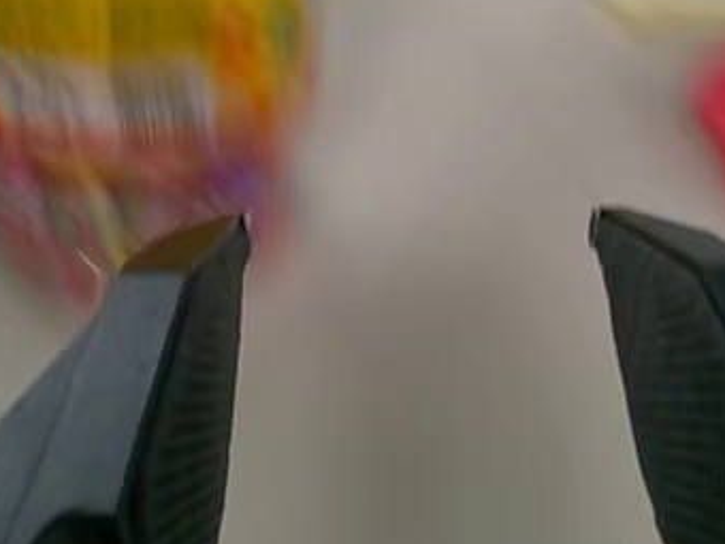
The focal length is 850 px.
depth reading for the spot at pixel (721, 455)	0.070 metres.
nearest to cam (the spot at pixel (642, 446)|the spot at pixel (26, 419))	The spot at pixel (26, 419).
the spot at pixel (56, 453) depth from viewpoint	0.063 metres.
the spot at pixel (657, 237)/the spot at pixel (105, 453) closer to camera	The spot at pixel (105, 453).
